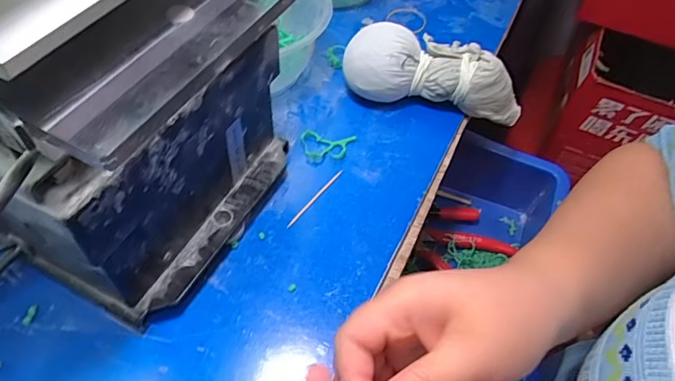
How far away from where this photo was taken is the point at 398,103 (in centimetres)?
39.3

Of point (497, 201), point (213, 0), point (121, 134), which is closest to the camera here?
point (121, 134)

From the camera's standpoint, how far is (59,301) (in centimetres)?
28.4

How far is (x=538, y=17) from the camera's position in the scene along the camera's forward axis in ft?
2.738

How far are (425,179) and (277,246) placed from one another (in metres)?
0.119

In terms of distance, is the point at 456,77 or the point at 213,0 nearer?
the point at 213,0

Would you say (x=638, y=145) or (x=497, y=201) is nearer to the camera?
(x=638, y=145)

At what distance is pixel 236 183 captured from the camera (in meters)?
0.324

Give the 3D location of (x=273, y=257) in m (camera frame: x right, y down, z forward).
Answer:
(-0.041, 0.042, 0.311)

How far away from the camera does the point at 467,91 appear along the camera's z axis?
14.54 inches

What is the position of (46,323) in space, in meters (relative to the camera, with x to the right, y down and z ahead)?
(-0.165, 0.076, 0.277)

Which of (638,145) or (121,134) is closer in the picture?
(121,134)

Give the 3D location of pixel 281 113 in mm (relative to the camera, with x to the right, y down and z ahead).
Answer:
(-45, -61, 387)

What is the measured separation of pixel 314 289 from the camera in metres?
0.297

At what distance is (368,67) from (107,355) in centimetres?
25.3

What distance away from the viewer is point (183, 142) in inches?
9.46

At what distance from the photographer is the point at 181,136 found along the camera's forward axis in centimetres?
23.6

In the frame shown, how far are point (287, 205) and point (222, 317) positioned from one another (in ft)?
0.285

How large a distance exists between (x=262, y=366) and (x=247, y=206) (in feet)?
0.327

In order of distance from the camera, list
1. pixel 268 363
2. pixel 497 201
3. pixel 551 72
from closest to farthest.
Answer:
pixel 268 363, pixel 497 201, pixel 551 72

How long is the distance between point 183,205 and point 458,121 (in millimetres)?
230

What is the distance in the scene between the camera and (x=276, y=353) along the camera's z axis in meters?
0.273

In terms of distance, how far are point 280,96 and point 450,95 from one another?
0.448 feet
